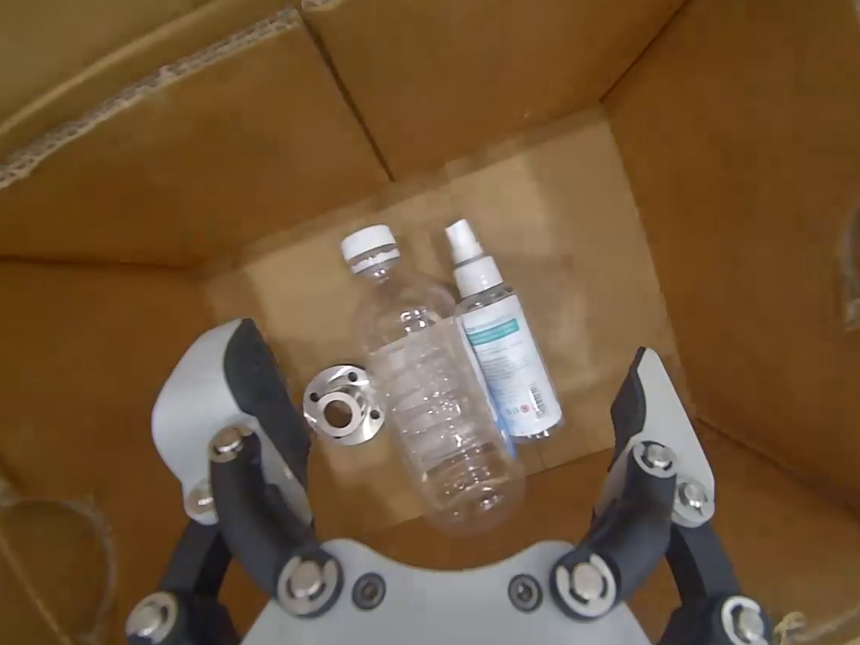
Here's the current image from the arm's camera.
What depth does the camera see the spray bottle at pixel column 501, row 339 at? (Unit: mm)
about 195 millimetres
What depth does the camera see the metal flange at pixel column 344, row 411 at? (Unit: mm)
about 235 millimetres
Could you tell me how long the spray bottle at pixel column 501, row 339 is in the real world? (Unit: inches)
about 5.0 inches
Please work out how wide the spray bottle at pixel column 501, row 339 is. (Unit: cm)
about 3.3 centimetres
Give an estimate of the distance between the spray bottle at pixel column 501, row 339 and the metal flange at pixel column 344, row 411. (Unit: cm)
about 11.3 centimetres
